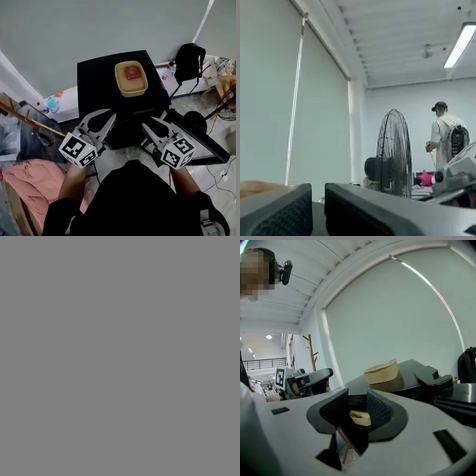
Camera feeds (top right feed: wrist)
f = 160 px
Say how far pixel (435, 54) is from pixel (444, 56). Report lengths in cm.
25 cm
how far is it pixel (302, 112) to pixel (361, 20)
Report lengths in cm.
158 cm
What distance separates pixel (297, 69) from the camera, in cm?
132 cm
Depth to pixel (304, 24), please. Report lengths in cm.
143 cm
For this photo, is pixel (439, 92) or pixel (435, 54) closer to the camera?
Pixel (435, 54)
